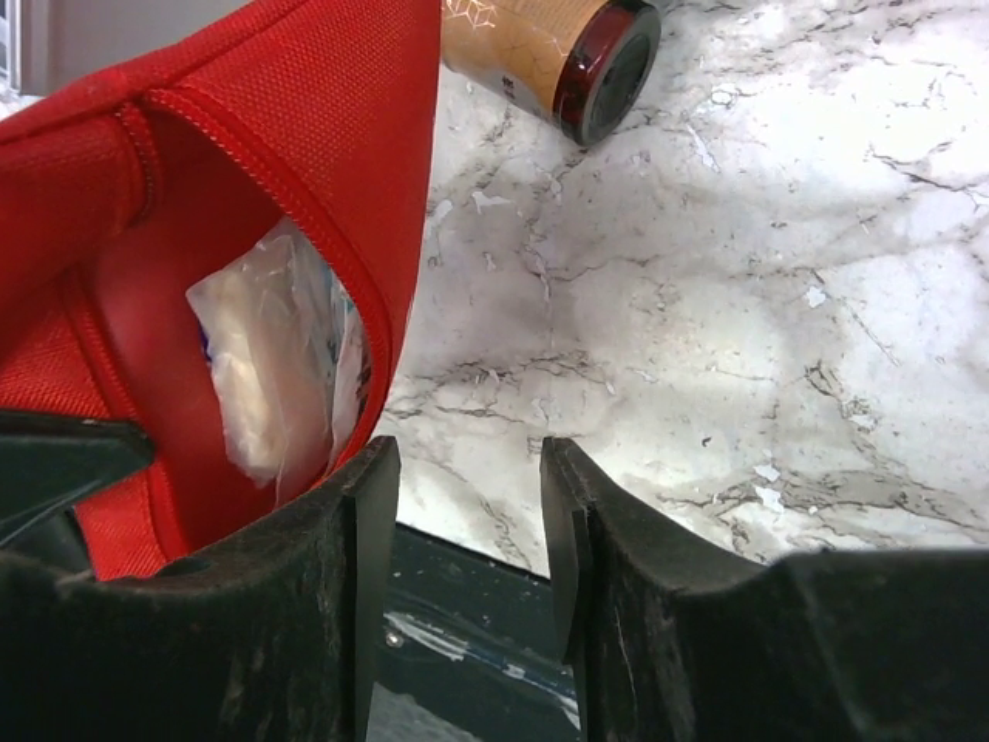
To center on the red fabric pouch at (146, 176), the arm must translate left.
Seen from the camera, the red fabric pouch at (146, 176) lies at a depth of 12 centimeters.
